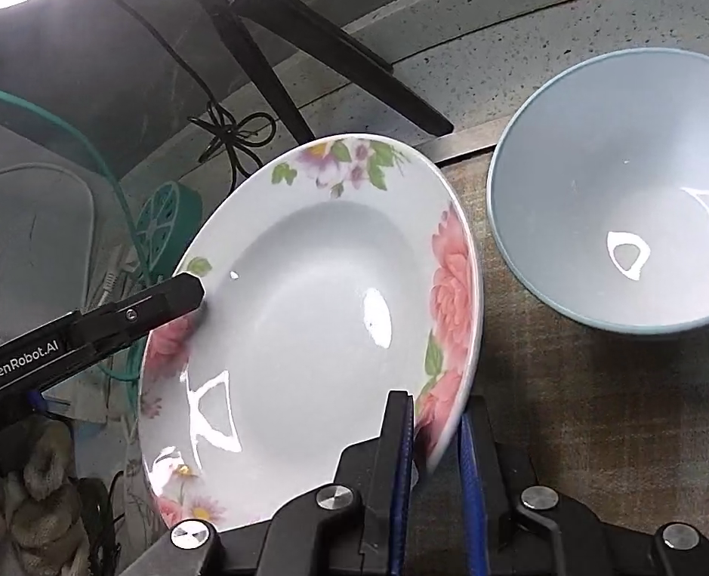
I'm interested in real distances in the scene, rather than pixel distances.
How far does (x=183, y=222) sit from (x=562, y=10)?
387 millimetres

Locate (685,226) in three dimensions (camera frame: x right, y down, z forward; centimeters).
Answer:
(11.8, -2.3, 13.5)

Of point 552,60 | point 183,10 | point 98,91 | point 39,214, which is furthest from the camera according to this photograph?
point 39,214

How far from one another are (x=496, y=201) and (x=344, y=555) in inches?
4.80

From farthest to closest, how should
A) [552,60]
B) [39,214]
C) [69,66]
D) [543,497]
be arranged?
[39,214] → [69,66] → [552,60] → [543,497]

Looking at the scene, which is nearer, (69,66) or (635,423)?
(635,423)

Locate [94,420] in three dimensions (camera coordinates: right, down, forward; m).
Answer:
(-0.322, 0.157, 0.489)

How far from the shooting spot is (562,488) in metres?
0.158

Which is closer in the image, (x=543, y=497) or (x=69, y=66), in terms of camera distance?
(x=543, y=497)

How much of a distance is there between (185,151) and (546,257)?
447 mm

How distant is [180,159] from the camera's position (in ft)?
1.630

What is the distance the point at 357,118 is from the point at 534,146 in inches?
8.87

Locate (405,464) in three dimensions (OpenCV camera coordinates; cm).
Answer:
(1.0, 3.6, 9.0)

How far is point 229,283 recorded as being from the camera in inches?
8.67

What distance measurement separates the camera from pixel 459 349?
11.8 cm

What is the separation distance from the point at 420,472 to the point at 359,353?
6.4cm

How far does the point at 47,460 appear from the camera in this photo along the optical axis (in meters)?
0.182

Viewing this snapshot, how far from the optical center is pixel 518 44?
10.96 inches

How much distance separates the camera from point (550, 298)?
125mm

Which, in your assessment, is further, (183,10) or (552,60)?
(183,10)

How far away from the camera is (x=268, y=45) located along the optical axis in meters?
0.354

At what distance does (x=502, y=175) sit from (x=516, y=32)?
201 mm

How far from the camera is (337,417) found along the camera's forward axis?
6.58 inches
